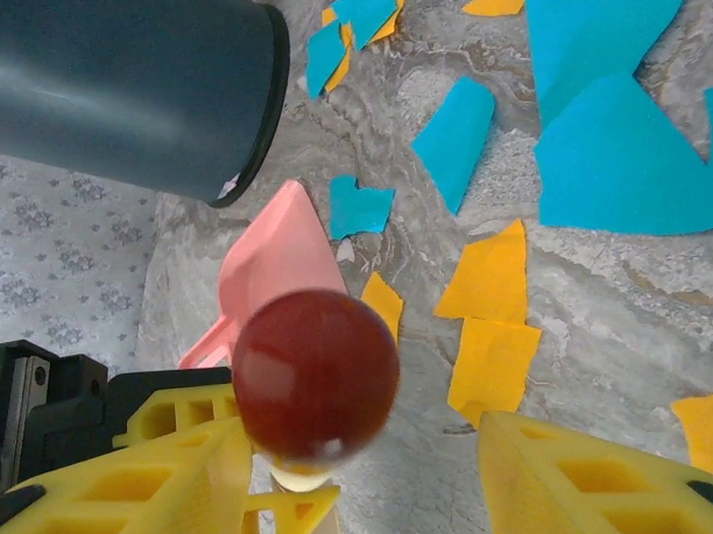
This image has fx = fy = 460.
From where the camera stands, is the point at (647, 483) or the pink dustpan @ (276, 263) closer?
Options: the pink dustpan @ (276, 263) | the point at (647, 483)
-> the point at (647, 483)
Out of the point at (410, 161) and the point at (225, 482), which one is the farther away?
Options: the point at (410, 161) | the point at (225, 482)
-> the point at (410, 161)
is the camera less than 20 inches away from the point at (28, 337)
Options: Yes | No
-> No
